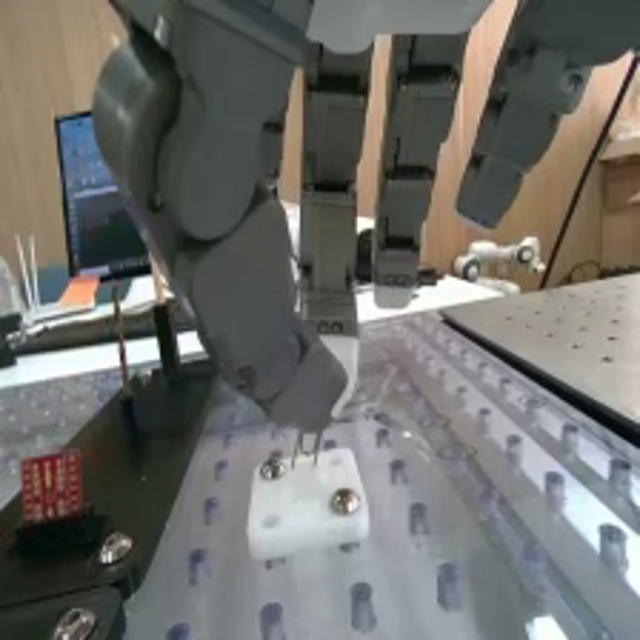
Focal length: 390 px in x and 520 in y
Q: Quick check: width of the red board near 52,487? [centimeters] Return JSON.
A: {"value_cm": 2}
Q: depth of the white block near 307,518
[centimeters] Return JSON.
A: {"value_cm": 13}
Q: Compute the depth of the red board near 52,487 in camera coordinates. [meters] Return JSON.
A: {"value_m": 0.13}
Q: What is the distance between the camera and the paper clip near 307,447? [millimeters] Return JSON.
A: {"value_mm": 168}
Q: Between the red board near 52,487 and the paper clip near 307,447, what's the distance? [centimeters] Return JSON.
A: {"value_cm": 9}
